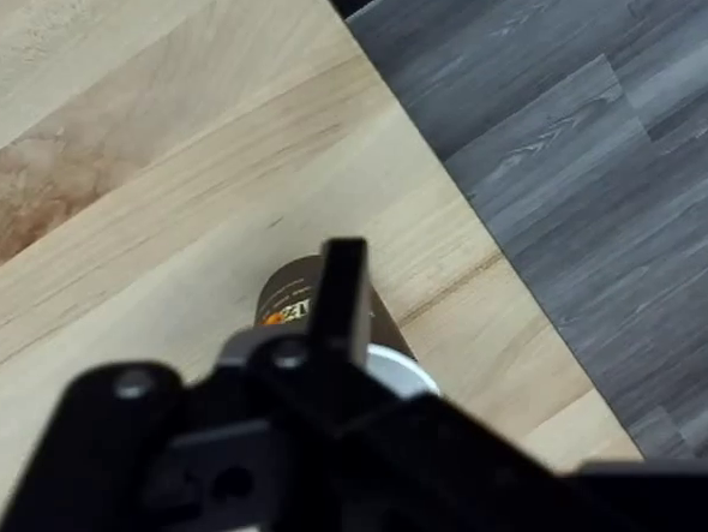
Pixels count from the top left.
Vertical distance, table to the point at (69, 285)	0 cm.
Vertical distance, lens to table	40 cm.
